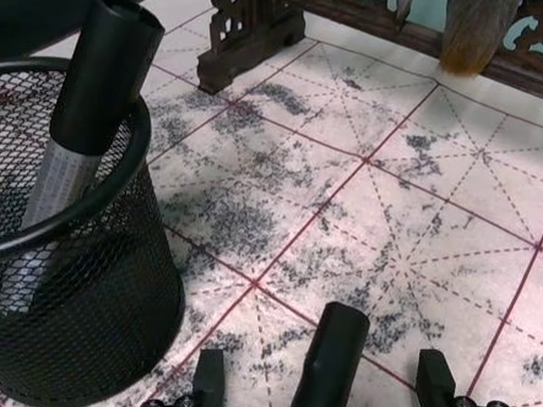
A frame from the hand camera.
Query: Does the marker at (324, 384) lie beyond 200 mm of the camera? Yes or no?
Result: no
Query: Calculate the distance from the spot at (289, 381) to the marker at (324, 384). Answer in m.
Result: 0.022
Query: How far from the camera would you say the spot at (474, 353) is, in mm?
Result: 194
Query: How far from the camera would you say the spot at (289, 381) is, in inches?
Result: 7.4
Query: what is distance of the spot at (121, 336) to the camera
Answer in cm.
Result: 17.2
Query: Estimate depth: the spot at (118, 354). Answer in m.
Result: 0.175
